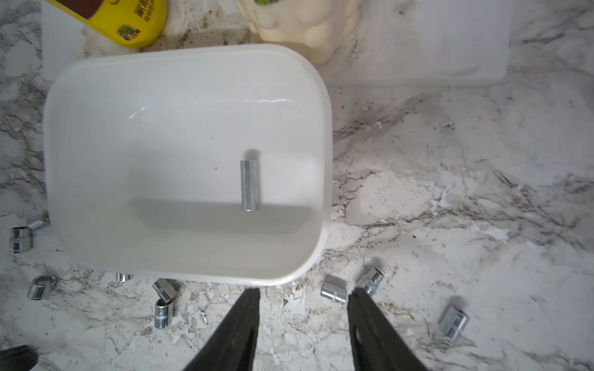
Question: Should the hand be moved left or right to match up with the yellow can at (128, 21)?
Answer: Left

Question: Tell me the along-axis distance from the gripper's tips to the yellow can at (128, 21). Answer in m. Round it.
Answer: ~0.16 m

